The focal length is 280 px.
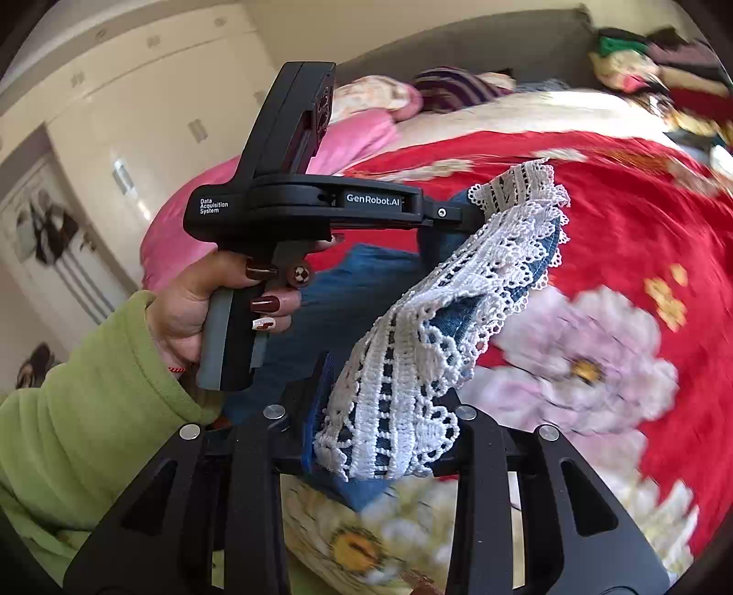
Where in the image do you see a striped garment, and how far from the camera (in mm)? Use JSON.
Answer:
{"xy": [452, 87], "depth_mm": 1173}

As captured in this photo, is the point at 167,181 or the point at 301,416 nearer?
the point at 301,416

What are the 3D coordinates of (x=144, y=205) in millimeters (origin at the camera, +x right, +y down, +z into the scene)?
(-1797, -709, 1700)

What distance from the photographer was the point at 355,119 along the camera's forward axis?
923mm

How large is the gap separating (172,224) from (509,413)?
975 mm

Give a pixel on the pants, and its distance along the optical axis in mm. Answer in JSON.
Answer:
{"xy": [385, 411], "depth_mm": 72}

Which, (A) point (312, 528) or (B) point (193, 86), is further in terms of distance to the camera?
(B) point (193, 86)

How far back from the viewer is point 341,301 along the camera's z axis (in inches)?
10.86

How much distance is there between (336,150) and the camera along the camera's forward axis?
850 mm

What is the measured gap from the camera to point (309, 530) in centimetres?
14.2

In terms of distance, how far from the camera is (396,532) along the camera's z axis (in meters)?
0.120

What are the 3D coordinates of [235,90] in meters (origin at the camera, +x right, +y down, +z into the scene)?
(-1.280, -1.989, 2.025)

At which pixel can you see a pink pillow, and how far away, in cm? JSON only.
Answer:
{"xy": [357, 137], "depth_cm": 88.3}

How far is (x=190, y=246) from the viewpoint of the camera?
27.76 inches

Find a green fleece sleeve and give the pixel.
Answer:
(81, 421)

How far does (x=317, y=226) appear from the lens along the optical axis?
12.4 cm

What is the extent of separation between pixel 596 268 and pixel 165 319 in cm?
32.8

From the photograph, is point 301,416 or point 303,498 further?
point 303,498

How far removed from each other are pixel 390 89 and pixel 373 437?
1.595 meters

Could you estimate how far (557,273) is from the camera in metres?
0.197
